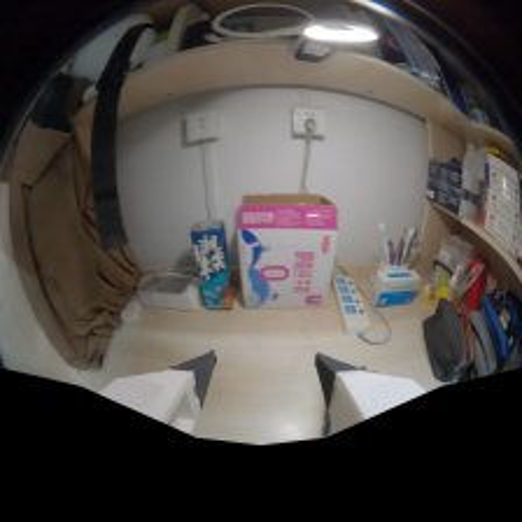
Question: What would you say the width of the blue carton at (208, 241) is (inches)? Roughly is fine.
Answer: That'd be about 3 inches.

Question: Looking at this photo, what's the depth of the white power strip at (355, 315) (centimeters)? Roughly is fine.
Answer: Depth: 46 centimeters.

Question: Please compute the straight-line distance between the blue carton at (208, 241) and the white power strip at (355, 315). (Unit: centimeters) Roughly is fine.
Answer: Best guess: 39 centimeters.

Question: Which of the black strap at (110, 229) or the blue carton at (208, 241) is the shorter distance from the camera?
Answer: It's the black strap.

